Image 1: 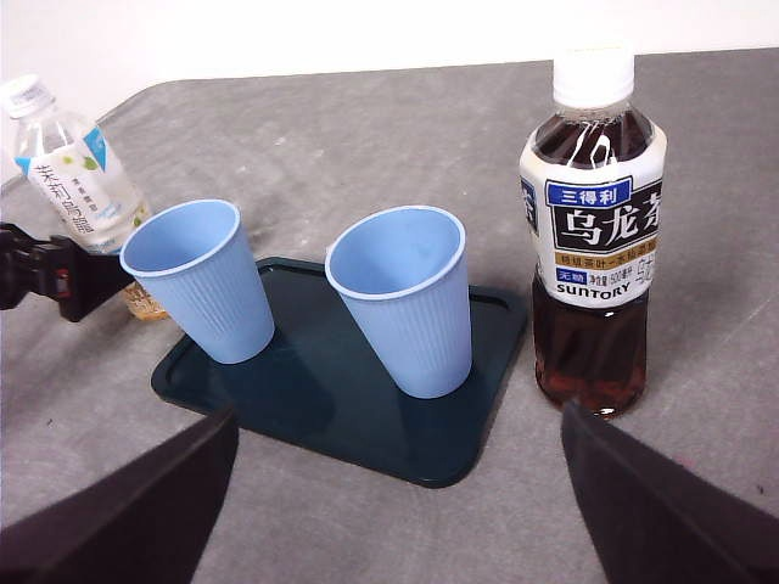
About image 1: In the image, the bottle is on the right.
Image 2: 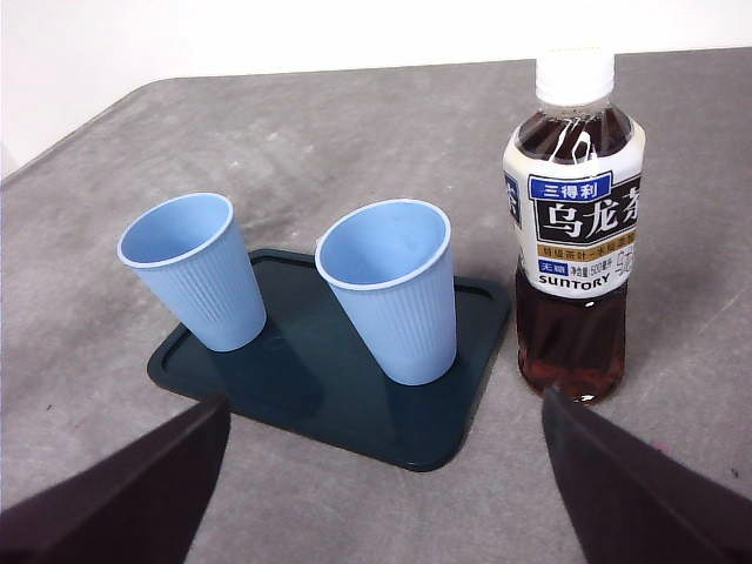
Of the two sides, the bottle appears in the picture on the right.
